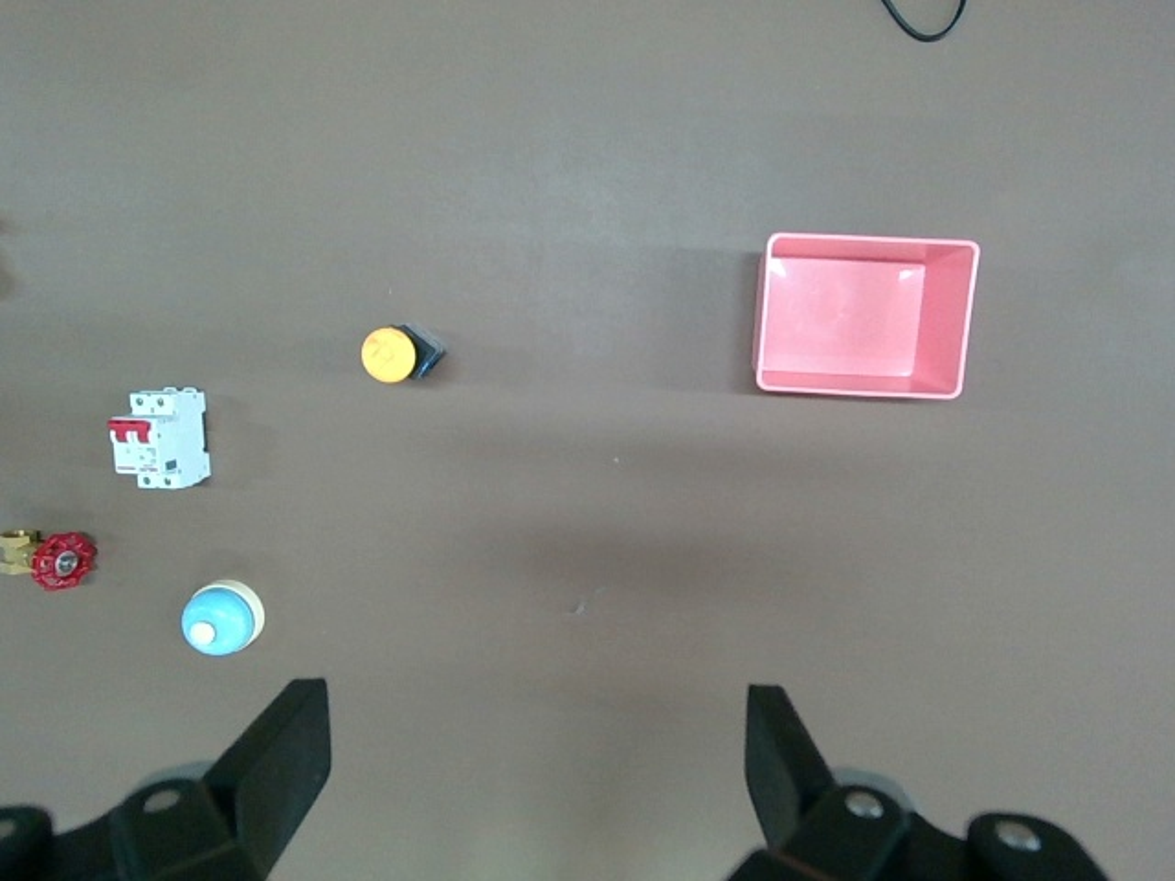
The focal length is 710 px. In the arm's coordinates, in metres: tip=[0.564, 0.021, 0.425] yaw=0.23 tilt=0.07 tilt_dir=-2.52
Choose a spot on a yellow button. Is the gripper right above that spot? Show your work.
Yellow button: pixel (390, 353)
Where the gripper would land: (607, 441)
Gap right in the picture ~ -0.152 m
Gap up in the picture ~ 0.077 m
Picture right, in the arm's axes = (cos(yaw), sin(yaw)) = (cos(0.23), sin(0.23)) = (0.974, 0.228)
Picture up, in the arm's axes = (-sin(yaw), cos(yaw)) = (-0.228, 0.974)
Move = gap right * picture right + gap up * picture up = -0.152 * (0.974, 0.228) + 0.077 * (-0.228, 0.974) = (-0.166, 0.040) m
New position = tip + move = (0.564, 0.021) + (-0.166, 0.040) = (0.398, 0.061) m
Length of the move = sqrt((-0.166)**2 + 0.040**2) = 0.171 m
Lined up (within 0.02 m)? 0.171 >= 0.02, so no
